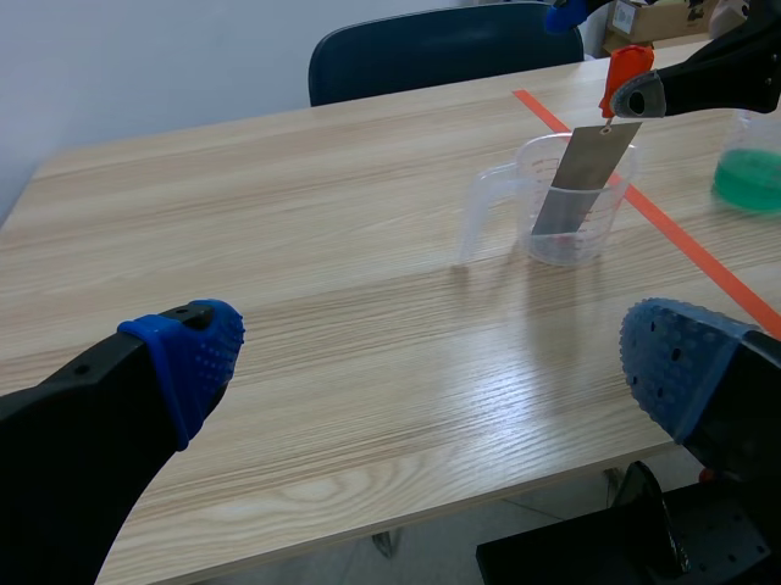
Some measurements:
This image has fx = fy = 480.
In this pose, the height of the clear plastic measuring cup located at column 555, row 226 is 8.3 cm.
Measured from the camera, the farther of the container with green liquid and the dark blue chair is the dark blue chair.
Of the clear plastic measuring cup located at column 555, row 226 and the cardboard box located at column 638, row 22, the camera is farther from the cardboard box.
